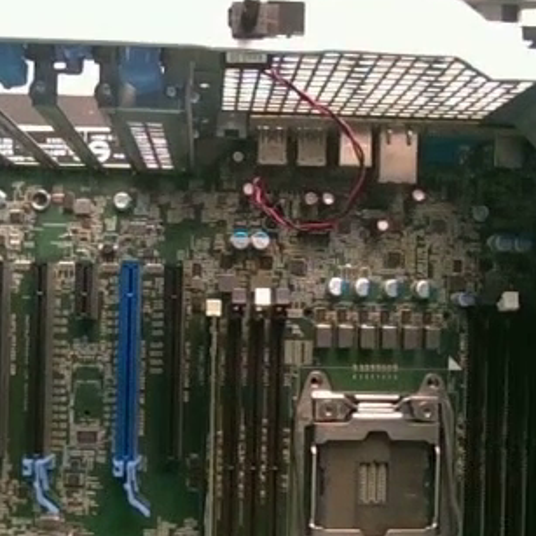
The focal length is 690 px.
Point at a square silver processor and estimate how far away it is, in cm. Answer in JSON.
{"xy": [379, 475], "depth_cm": 32.5}
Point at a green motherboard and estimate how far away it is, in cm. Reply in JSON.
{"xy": [42, 531], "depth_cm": 32.0}
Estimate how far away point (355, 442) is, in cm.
32.3
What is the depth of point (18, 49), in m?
0.202
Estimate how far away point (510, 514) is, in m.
0.326
